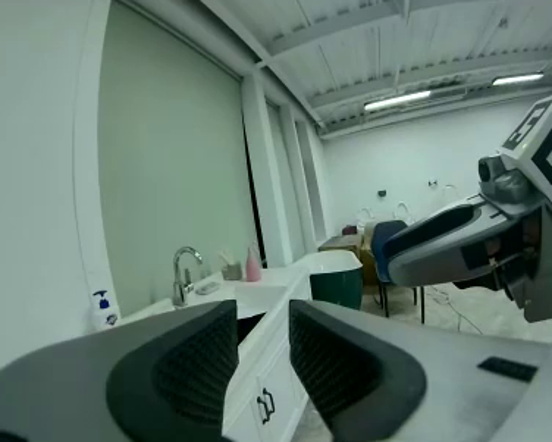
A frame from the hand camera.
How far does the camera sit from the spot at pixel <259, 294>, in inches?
43.7

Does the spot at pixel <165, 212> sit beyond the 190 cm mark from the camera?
No.

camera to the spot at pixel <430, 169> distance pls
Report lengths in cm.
422.7

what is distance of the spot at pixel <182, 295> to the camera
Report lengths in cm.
91.5

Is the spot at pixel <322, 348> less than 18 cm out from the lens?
Yes.

